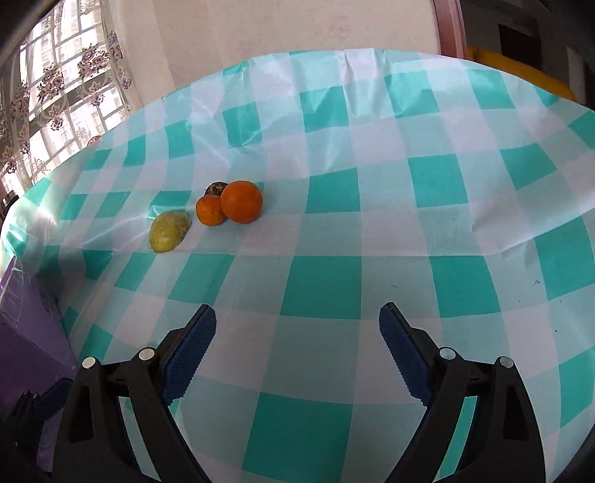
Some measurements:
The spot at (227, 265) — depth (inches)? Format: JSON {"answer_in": 7.9}
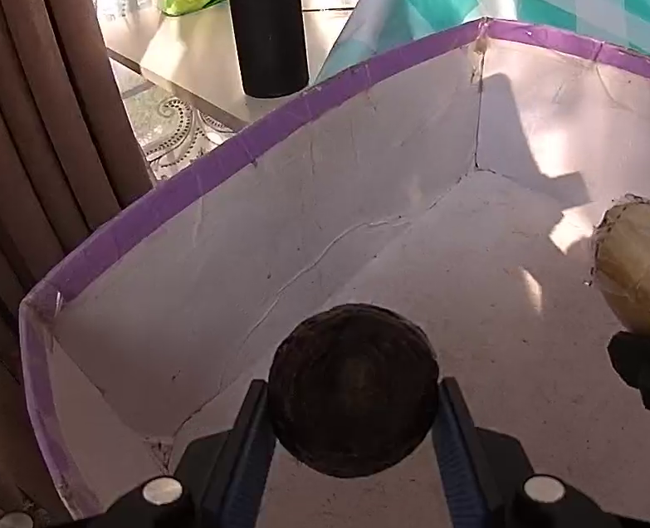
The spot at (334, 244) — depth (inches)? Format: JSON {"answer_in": 11.1}
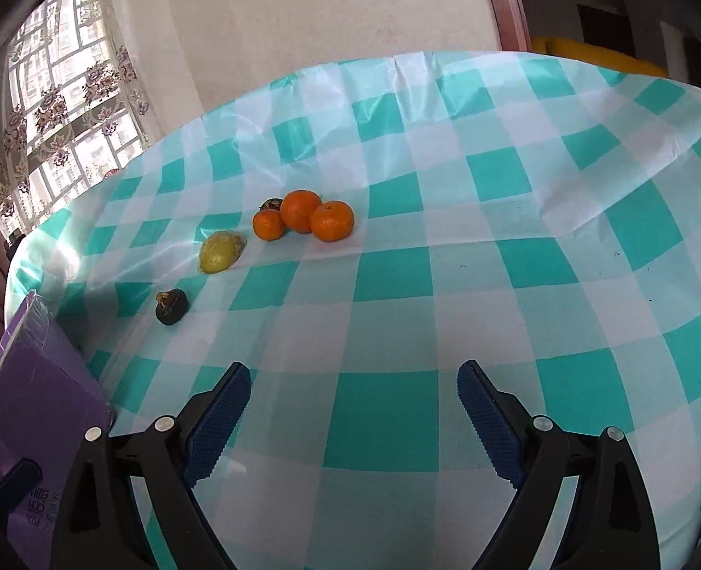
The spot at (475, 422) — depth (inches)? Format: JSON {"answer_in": 3.4}
